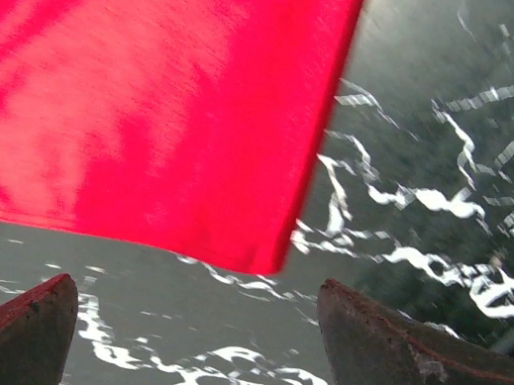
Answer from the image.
**Is the gripper to the left of the cloth at column 106, row 114 in the image?**
No

**I'd like the distance from the camera to the cloth at column 106, row 114. In millimeters, please. Tell me briefly.**
Roughly 186 millimetres from the viewpoint.

